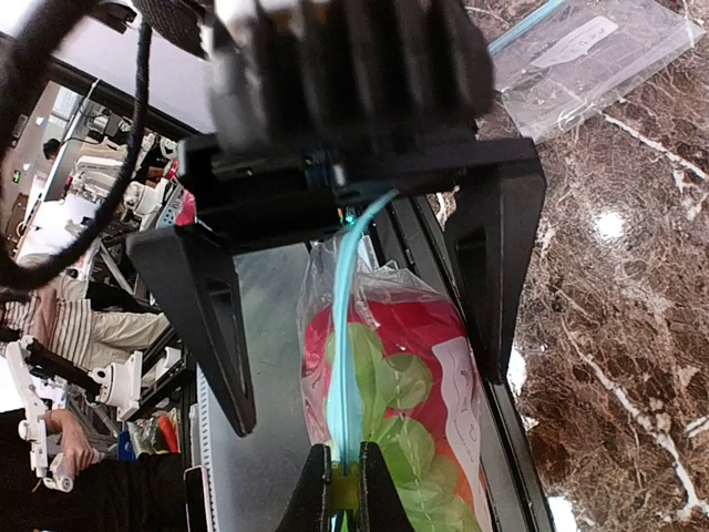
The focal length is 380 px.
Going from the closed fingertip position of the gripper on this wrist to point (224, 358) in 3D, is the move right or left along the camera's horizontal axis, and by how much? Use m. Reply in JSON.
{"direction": "left", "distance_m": 0.041}

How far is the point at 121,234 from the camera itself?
338.2 cm

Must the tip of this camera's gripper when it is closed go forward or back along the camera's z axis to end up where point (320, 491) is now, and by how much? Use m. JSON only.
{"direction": "back", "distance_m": 0.024}

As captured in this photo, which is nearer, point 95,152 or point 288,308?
point 288,308

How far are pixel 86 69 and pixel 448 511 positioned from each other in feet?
2.431

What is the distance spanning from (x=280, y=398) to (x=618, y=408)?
369 millimetres

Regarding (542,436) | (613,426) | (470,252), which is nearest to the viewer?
(470,252)

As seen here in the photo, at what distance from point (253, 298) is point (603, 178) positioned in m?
0.488

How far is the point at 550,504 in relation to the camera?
0.205 meters

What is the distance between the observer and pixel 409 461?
0.351 ft

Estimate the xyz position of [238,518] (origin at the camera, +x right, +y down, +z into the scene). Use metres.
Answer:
(-0.143, 0.341, 0.425)

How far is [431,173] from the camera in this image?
0.122m

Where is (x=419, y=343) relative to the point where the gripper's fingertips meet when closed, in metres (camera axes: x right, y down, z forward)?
(0.026, -0.026, 0.033)

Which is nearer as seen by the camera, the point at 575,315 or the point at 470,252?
the point at 470,252

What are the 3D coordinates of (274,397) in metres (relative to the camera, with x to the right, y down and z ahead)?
(-0.089, 0.166, 0.459)

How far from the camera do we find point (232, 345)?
0.442 ft

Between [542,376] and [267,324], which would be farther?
[267,324]

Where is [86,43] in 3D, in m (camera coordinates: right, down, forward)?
(-0.427, -0.371, 0.455)

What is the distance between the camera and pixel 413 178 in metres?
0.126

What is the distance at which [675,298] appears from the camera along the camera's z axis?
19.1cm

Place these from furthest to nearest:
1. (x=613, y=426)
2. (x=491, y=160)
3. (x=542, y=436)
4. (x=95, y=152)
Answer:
(x=95, y=152) > (x=542, y=436) > (x=613, y=426) > (x=491, y=160)

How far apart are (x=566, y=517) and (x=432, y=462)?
0.187 meters

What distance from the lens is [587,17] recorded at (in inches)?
11.49

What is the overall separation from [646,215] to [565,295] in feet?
0.297

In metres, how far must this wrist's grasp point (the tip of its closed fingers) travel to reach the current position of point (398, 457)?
0.022

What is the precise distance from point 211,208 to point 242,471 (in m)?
0.443

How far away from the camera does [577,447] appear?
20.9 centimetres
